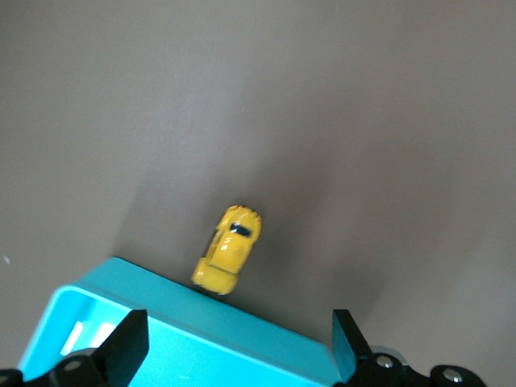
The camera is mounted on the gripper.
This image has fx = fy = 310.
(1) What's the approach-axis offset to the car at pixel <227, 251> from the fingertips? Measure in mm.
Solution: 173
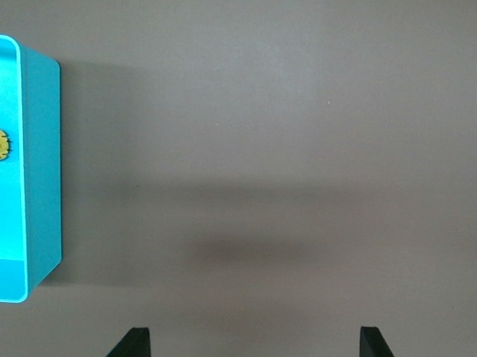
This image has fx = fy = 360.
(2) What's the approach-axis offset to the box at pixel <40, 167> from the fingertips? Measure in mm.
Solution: 297
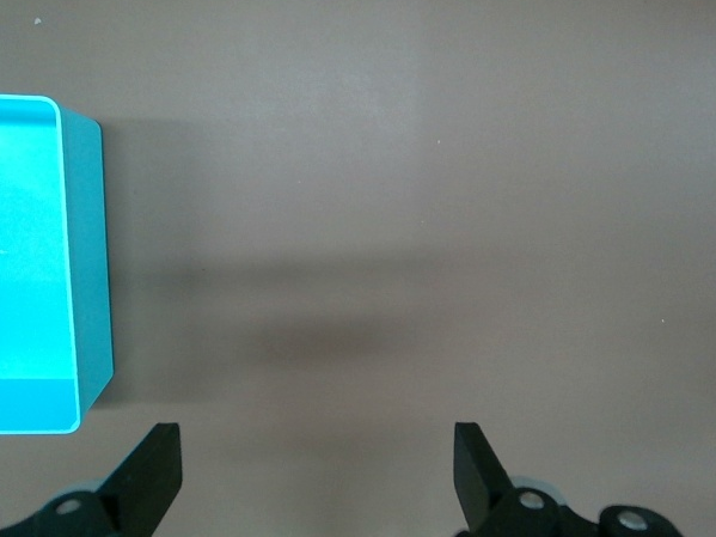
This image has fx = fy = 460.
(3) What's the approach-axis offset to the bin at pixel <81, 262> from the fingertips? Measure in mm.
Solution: 297
